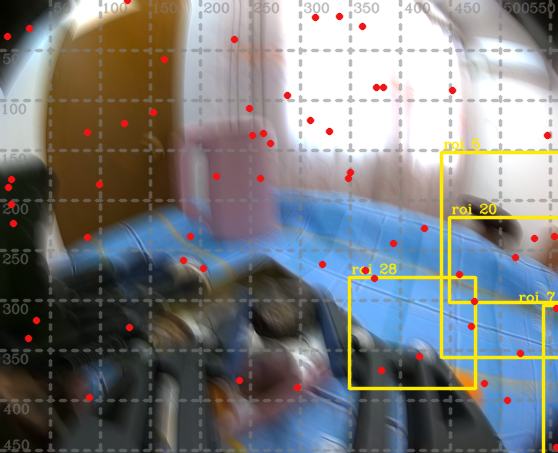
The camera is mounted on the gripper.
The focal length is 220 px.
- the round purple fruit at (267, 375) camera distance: 13 cm
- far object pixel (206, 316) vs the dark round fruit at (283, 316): Pixel (206, 316)
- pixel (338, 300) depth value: 25 cm
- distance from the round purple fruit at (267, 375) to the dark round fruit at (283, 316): 6 cm
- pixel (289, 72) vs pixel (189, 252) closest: Pixel (189, 252)
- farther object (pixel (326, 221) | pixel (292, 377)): Pixel (326, 221)
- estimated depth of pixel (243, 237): 38 cm
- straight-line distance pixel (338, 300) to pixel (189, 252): 26 cm
